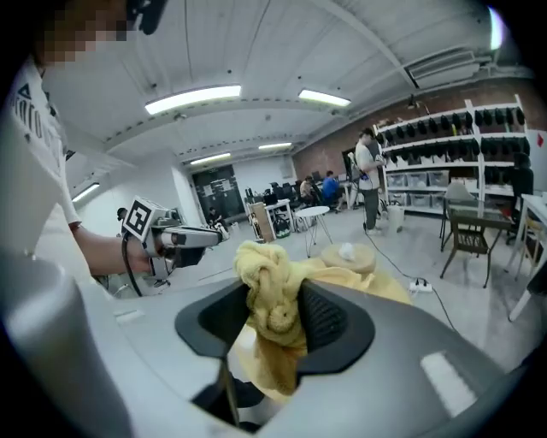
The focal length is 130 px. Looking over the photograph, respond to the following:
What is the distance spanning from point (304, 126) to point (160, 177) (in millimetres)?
4879

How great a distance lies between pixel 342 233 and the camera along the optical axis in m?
2.439

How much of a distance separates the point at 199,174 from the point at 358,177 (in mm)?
5526

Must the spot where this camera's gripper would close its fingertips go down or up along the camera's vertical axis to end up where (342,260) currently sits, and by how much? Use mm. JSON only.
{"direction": "down", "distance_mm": 132}

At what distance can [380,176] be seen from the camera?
9.514ft

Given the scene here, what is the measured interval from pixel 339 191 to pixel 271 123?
297.8cm

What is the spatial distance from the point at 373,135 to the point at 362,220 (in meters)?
1.858

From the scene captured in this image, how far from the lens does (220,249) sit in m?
3.272

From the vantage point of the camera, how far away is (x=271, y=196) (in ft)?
10.120

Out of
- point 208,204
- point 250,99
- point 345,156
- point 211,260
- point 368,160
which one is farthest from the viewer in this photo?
point 208,204

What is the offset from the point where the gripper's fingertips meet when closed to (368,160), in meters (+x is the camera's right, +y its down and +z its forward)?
(1.391, -0.869, 1.485)

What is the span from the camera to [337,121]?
11.649ft

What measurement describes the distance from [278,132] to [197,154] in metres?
2.913

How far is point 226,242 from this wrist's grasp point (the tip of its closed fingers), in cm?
397.4

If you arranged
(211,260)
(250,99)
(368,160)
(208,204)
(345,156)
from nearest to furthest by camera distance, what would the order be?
(368,160) < (250,99) < (211,260) < (345,156) < (208,204)

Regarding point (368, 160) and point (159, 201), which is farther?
point (159, 201)

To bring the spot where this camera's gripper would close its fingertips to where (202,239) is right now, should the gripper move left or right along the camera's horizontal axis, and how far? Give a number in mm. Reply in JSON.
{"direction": "left", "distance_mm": 132}

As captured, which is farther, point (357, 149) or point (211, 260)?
point (211, 260)

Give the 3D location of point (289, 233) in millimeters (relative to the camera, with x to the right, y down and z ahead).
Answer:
(325, 452, 3156)

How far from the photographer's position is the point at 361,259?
43.0cm

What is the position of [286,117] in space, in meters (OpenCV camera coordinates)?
(0.304, -2.823, 3.196)

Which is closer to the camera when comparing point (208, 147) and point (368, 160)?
point (368, 160)

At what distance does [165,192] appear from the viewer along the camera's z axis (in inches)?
113.27

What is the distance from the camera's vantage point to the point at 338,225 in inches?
113.59

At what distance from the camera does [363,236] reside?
2.086 meters

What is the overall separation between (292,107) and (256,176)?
3.247m

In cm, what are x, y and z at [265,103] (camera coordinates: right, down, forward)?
(-22.6, -231.7, 215.6)
